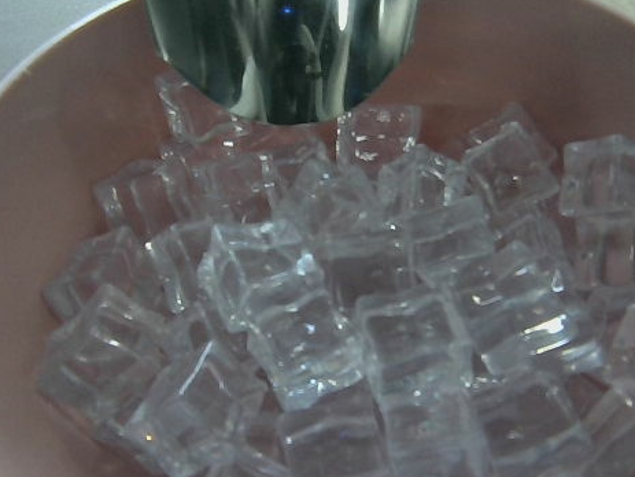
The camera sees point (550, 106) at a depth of 22 centimeters.
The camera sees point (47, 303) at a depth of 19 centimeters.
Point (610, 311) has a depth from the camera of 19 centimeters.
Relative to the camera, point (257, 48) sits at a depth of 16 centimeters.
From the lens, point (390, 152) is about 23 centimeters away.
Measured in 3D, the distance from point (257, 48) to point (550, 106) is 11 centimeters.
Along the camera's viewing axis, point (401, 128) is 23 centimeters out.
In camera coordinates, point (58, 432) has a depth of 16 centimeters.
